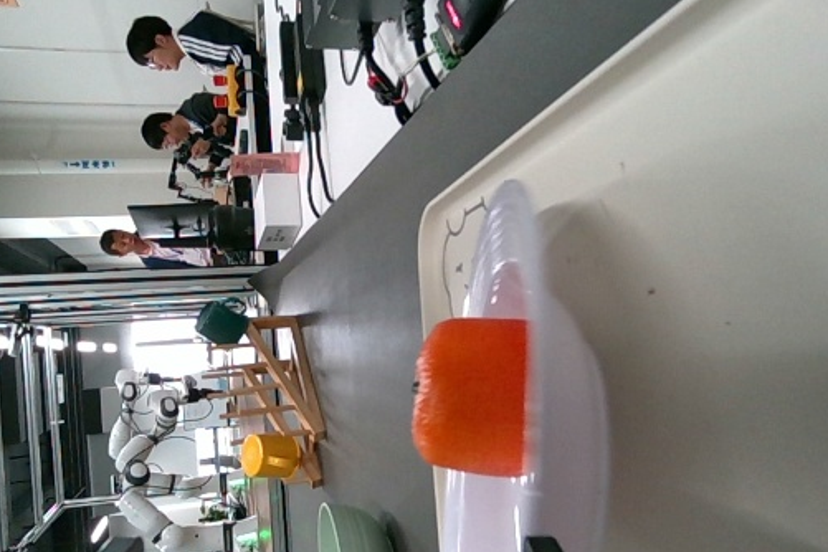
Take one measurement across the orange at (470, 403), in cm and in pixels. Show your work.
True size ≈ 6.0 cm
Edges: (467, 472), (474, 318)
Size in the image = √((474 - 467)² + (472 - 318)²) = 154 px
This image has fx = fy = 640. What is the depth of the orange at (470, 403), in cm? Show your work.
Depth = focal length × true size / size in the image = 640 × 6.0 / 154 = 24.9 cm
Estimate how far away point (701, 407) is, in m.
0.206
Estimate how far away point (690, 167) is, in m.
0.204
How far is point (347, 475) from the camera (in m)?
0.780
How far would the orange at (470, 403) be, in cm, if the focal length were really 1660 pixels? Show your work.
Depth = focal length × true size / size in the image = 1660 × 6.0 / 154 = 64.7 cm
